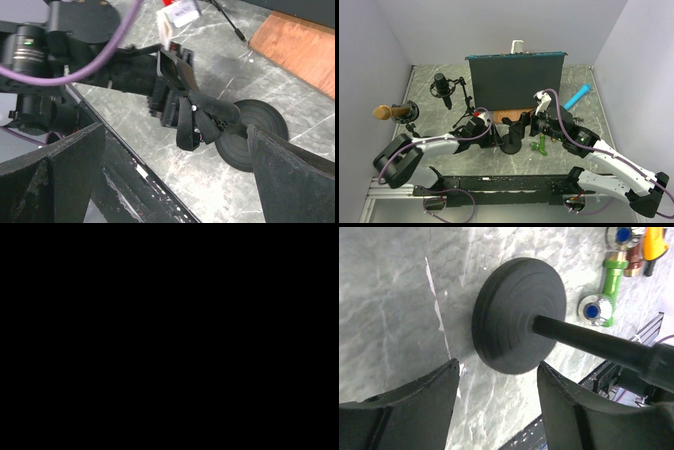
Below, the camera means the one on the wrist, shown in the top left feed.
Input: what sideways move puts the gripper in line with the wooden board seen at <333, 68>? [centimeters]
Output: 21.4 centimeters to the right, roughly.
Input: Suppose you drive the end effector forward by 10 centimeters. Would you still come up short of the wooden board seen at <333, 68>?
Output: Yes
